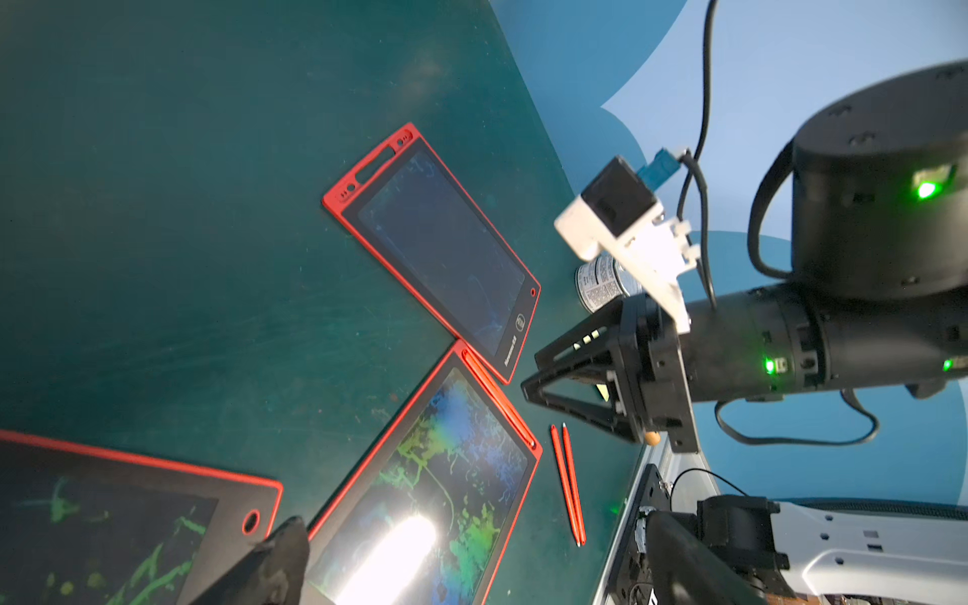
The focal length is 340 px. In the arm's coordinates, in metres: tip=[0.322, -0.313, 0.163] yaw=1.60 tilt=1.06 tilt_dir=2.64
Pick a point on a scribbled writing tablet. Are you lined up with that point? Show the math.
Scribbled writing tablet: at (429, 471)
Spot straight below the gripper: (310, 495)
Gap right in the picture ~ 0.082 m
Gap up in the picture ~ 0.012 m
Picture right, in the arm's axes = (cos(yaw), sin(yaw)) = (cos(1.60), sin(1.60)) = (-0.029, 1.000)
Picture up, in the arm's axes = (-sin(yaw), cos(yaw)) = (-1.000, -0.029)
Move = gap right * picture right + gap up * picture up = 0.082 * (-0.029, 1.000) + 0.012 * (-1.000, -0.029) = (-0.014, 0.082) m
New position = tip + move = (0.322, -0.313) + (-0.014, 0.082) = (0.308, -0.231) m
Distance to move = sqrt((-0.014)**2 + 0.082**2) = 0.083 m
Lined up (within 0.02 m)? 0.083 >= 0.02, so no
